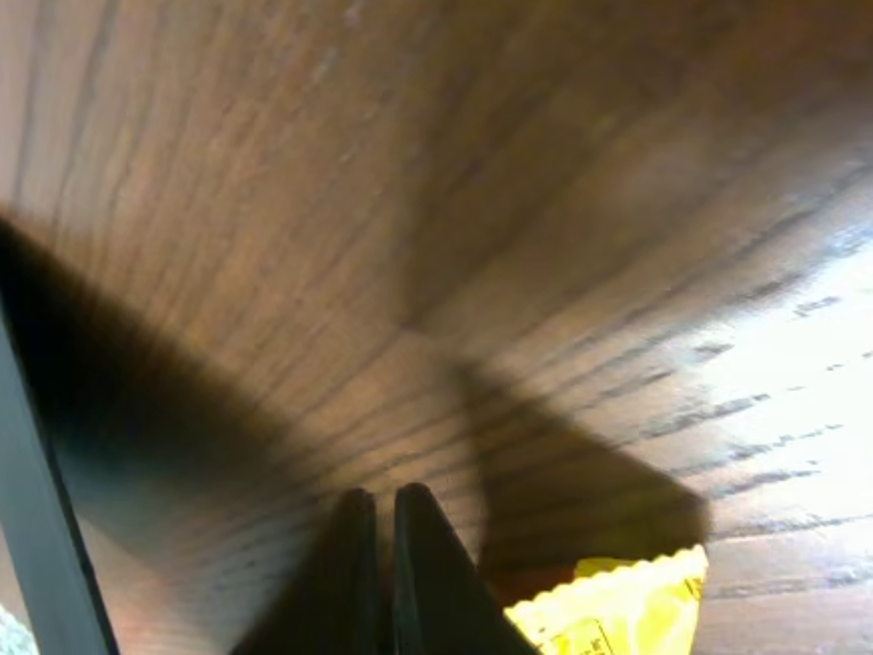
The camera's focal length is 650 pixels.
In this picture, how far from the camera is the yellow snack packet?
I'd estimate 3.8 inches.
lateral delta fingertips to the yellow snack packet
1.4 inches to the right, approximately.
